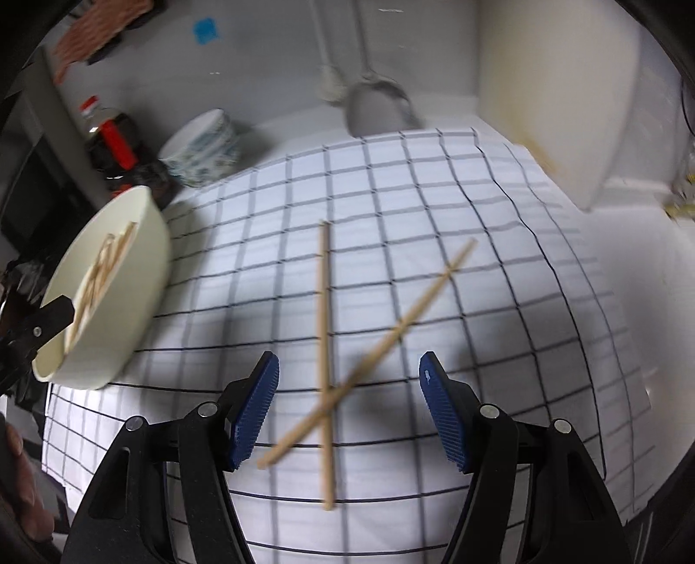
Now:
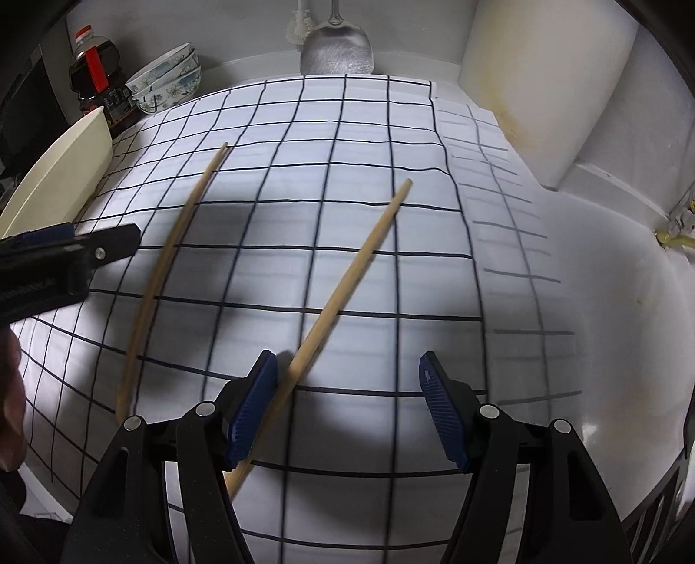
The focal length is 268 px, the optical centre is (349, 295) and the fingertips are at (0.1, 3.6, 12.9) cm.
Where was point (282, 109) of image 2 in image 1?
[357, 177]
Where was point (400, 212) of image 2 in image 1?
[508, 272]
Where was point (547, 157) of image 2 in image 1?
[582, 184]
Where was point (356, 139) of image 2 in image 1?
[442, 203]
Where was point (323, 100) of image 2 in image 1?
[391, 162]
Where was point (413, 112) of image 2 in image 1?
[472, 164]
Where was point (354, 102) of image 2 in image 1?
[419, 161]
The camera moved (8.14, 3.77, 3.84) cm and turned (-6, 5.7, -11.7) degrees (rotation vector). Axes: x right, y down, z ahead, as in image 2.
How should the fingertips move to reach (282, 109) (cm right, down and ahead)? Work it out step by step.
Same point in image 1: (357, 177)
Lens distortion: too large to triangulate
Depth by eye ≈ 22.6 cm
Right of the camera ≈ -7.0 cm
Down from the camera ≈ -19.6 cm
From the fingertips = (right, down, depth) - fingertips = (-7.0, -19.6, 22.6) - (0.1, 3.6, 12.9) = (-7.1, -23.2, 9.7) cm
Would the fingertips close on that exact spot? no
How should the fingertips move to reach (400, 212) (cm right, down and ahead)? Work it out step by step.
Same point in image 1: (508, 272)
Lens distortion: too large to triangulate
Depth by eye ≈ 16.1 cm
Right of the camera ≈ 3.2 cm
Down from the camera ≈ -5.2 cm
From the fingertips = (right, down, depth) - fingertips = (3.2, -5.2, 16.1) - (0.1, 3.6, 12.9) = (3.1, -8.8, 3.2) cm
Would the fingertips close on that exact spot? no
